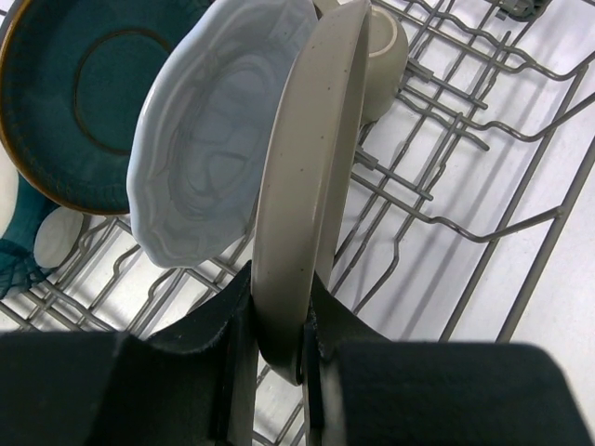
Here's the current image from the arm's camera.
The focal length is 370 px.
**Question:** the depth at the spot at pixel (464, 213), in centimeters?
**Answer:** ~25.6 centimeters.

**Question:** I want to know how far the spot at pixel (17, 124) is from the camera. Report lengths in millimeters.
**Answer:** ~158 millimeters.

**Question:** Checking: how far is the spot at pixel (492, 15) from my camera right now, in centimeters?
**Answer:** ~29.2 centimeters.

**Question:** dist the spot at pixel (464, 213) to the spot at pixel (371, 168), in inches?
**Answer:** ~2.9 inches.

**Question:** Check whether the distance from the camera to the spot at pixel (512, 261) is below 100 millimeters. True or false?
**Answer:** False.

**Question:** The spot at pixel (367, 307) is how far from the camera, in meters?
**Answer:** ~0.240 meters.

